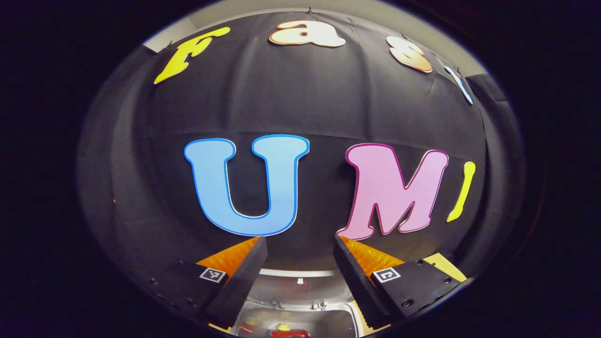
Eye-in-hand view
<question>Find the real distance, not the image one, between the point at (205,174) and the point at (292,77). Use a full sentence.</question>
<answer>Between the point at (205,174) and the point at (292,77), the distance is 0.347 m.</answer>
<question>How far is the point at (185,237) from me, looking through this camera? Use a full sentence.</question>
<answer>Measured from the camera, the point at (185,237) is 0.423 m away.</answer>
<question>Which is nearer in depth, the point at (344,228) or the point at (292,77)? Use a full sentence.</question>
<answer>Depth-wise, of the point at (344,228) and the point at (292,77), the nearer is the point at (292,77).</answer>
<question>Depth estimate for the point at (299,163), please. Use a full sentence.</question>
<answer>Along the camera's viewing axis, the point at (299,163) is 0.331 m out.</answer>
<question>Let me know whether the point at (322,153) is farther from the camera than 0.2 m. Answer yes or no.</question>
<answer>yes</answer>
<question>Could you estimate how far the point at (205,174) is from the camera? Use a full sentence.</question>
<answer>Looking through the camera, the point at (205,174) is about 0.330 m away.</answer>
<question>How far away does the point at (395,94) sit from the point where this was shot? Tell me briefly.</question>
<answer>The scene depth at the point at (395,94) is 0.285 m.</answer>
